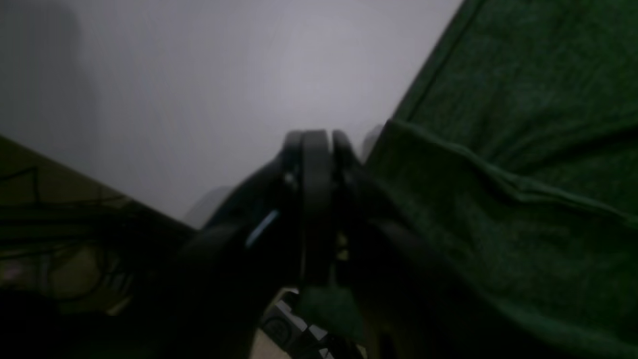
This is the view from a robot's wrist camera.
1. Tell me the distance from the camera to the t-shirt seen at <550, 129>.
18.5 cm
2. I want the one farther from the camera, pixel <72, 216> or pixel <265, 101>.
pixel <72, 216>
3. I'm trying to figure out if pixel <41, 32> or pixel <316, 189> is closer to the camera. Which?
pixel <316, 189>
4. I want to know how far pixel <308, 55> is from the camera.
19.7 cm
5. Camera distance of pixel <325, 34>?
19.8 cm
